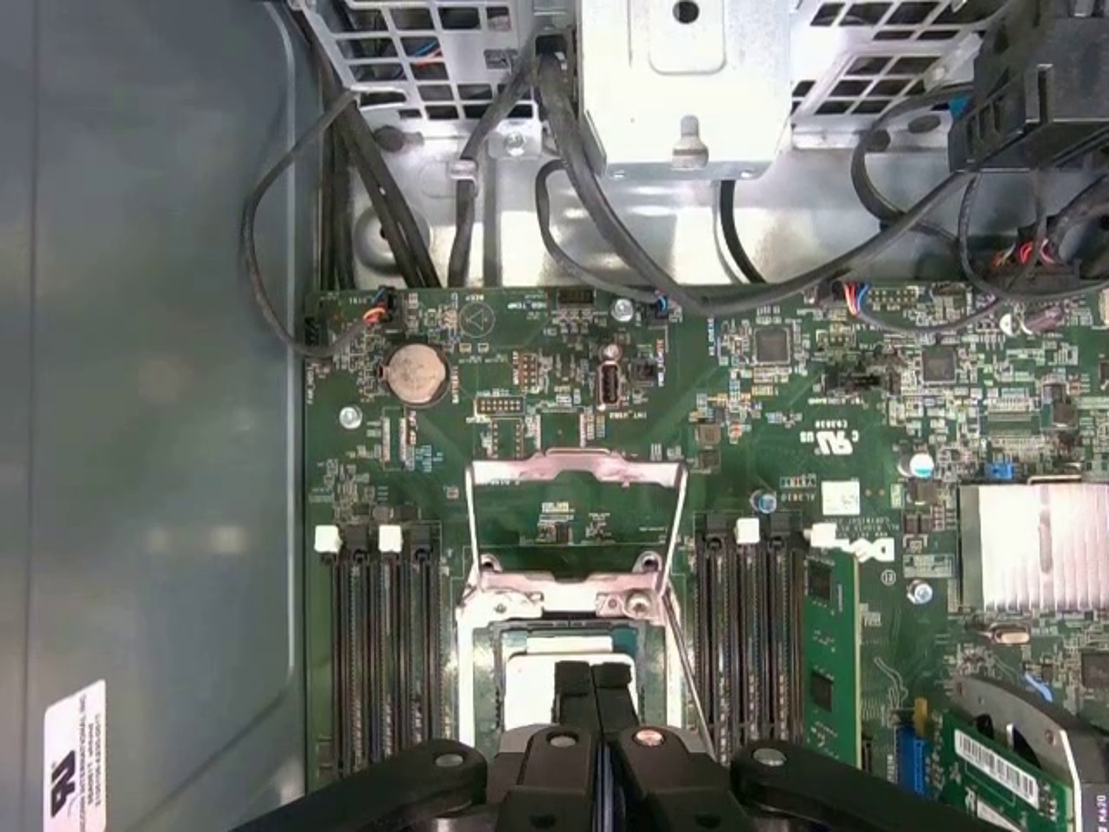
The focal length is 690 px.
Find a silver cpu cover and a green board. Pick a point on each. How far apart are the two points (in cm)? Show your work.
Silver cpu cover: pixel (1033, 538), depth ≈ 22.5 cm
Green board: pixel (791, 403), depth ≈ 23.8 cm
Difference across the image ≈ 8.9 cm
Depth difference = 23.8 − 22.5 = 1.3 cm
Straight-line distance = √(difference across the image² + depth difference²) = √(8.9² + 1.3²) = 9.0 cm
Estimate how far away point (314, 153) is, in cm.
24.6
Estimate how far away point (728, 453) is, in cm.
23.7
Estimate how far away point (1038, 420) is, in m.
0.237
